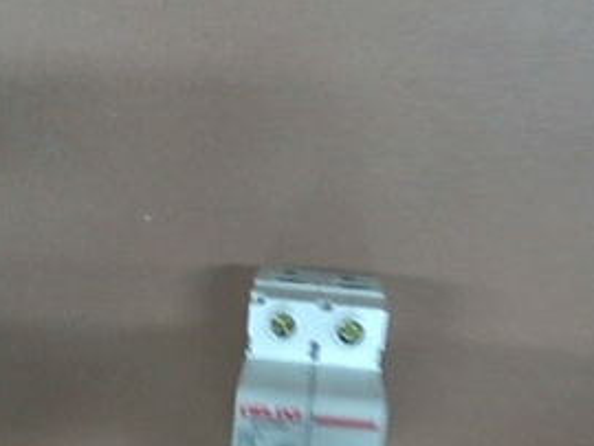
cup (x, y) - Can't see any cup.
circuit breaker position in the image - <306, 425>
